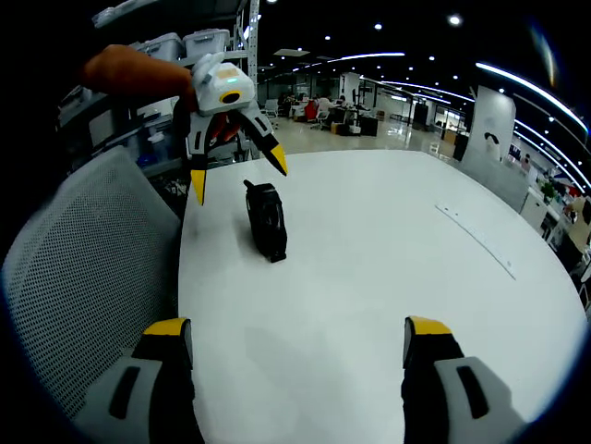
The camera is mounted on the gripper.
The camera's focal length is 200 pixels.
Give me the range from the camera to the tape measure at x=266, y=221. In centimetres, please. 25.9
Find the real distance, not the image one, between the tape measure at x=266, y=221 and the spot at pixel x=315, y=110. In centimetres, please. 524.1
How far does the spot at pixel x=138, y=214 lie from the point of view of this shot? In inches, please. 8.9
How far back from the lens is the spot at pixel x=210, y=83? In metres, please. 0.168
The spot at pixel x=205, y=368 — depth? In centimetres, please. 14.8
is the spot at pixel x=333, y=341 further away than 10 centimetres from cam yes
